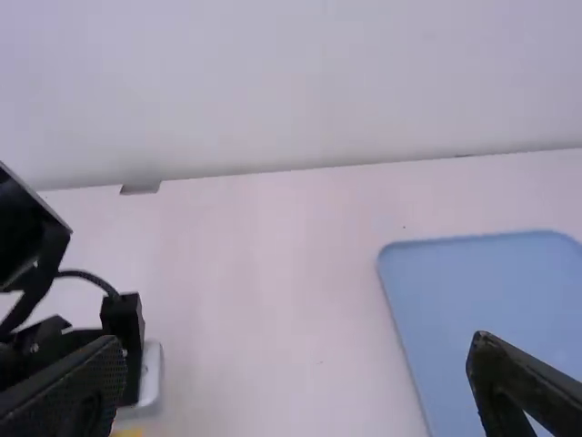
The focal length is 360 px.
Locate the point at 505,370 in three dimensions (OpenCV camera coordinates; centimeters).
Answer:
(4.7, 3.3, 7.8)

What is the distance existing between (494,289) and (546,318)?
5.9 cm

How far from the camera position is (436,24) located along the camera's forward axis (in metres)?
0.50

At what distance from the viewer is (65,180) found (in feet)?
2.05

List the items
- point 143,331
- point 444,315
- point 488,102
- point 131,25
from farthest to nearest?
point 488,102 → point 131,25 → point 444,315 → point 143,331

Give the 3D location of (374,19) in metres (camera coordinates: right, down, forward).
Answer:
(0.113, -0.280, 0.488)

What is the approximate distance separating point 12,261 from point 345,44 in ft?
1.58

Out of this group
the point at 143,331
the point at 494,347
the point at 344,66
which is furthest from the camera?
the point at 344,66

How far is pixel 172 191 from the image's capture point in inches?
23.32

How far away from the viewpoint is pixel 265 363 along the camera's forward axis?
0.37 m

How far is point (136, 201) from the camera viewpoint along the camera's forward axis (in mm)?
576

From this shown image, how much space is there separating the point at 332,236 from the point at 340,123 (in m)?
0.21

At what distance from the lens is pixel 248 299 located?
43.4 centimetres

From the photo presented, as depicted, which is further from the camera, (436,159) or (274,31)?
(436,159)

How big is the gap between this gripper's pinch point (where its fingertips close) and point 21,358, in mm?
204

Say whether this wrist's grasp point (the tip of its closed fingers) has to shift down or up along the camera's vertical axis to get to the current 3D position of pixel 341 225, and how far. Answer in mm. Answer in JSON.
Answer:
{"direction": "up", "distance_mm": 31}

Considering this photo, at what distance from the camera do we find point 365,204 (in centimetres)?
55.5

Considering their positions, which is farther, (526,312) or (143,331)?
(526,312)

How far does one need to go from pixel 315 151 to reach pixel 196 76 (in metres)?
0.23

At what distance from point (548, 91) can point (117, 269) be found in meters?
0.72

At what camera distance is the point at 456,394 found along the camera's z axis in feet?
1.13

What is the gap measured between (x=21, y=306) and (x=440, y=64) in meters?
0.59

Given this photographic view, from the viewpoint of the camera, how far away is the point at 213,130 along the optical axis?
58.5 centimetres

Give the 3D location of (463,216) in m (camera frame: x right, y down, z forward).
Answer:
(0.255, -0.010, 0.529)

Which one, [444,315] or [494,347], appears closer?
[494,347]

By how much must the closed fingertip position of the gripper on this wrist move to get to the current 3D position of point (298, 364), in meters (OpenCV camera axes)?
(0.006, 0.114, 0.278)

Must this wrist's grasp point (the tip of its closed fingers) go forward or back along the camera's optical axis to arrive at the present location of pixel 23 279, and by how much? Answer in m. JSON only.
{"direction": "forward", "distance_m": 0.102}
